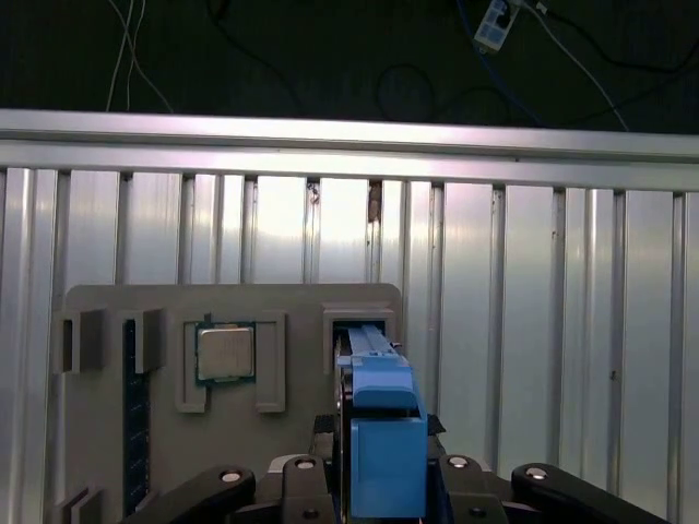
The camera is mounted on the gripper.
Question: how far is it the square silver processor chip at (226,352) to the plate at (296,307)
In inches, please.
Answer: 1.9

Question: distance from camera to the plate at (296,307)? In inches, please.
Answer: 10.5

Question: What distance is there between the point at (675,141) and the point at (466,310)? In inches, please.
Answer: 6.9

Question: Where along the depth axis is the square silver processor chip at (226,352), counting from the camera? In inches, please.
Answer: 10.1

